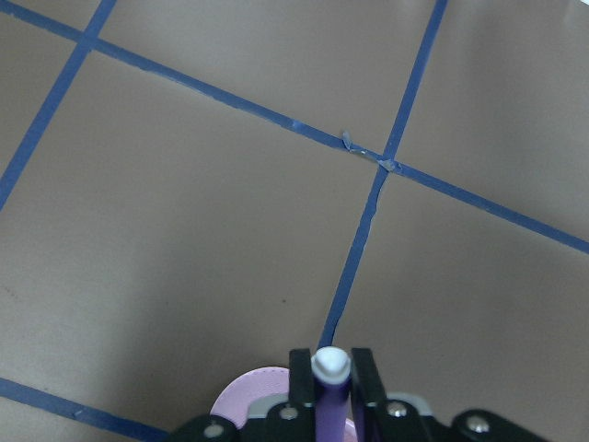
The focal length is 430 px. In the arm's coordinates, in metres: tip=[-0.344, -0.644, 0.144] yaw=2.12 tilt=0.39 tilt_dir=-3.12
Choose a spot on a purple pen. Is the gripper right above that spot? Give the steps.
Purple pen: pixel (330, 405)
Spot straight below the gripper: (330, 375)
Gap right in the image ≈ -0.002 m
Gap up in the image ≈ -0.009 m
Image right, in the arm's axes = (cos(yaw), sin(yaw)) = (cos(2.12), sin(2.12)) = (-0.522, 0.853)
Image up, in the arm's axes = (-sin(yaw), cos(yaw)) = (-0.853, -0.522)
Move = gap right × image right + gap up × image up = -0.002 × (-0.522, 0.853) + (-0.009) × (-0.853, -0.522) = (0.009, 0.003) m
New position = tip + move = (-0.344, -0.644) + (0.009, 0.003) = (-0.335, -0.641) m
Length of the move = √(0.009² + 0.003²) = 0.009 m
Lined up (within 0.02 m)? 0.009 < 0.02, so yes
